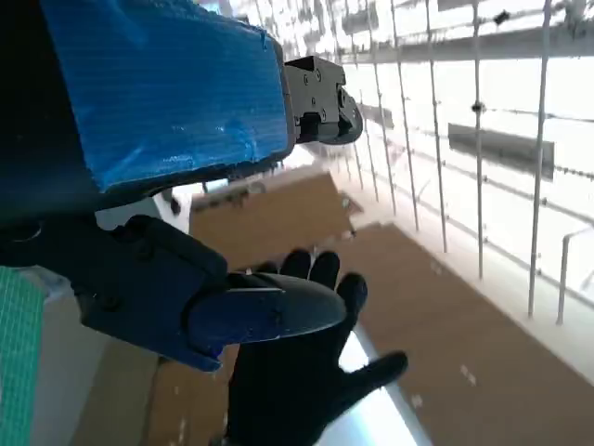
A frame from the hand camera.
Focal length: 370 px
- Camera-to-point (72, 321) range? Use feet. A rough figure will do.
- roughly 6 ft
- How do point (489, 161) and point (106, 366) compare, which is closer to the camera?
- point (106, 366)
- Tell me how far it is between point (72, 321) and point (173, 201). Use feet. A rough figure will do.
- roughly 3 ft
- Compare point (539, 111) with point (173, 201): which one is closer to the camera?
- point (173, 201)
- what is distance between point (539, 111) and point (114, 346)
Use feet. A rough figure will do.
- roughly 10 ft
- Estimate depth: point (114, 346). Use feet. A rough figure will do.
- roughly 7 ft
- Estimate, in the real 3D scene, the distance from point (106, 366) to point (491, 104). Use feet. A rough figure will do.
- roughly 11 ft
